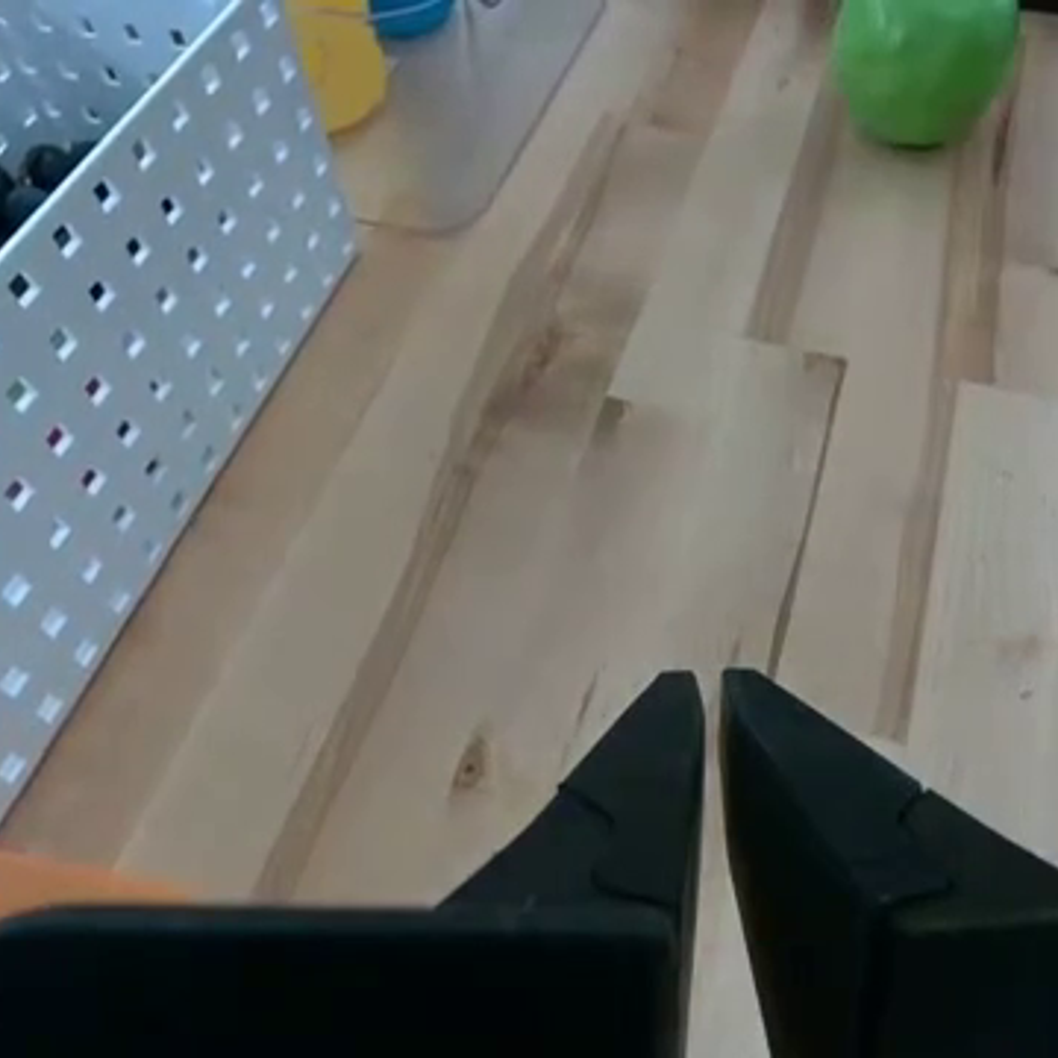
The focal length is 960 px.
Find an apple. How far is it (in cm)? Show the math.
Location: (918, 48)
Endpoints: (836, 73), (1006, 73)
Span in the image = 1006 - 836 = 170 px
Real span ≈ 7.3 cm
Distance = focal length × real span / span in the image = 960 × 7.3 / 170 = 41.2 cm
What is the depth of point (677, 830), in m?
0.07
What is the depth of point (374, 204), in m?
0.44
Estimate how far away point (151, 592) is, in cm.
32.8
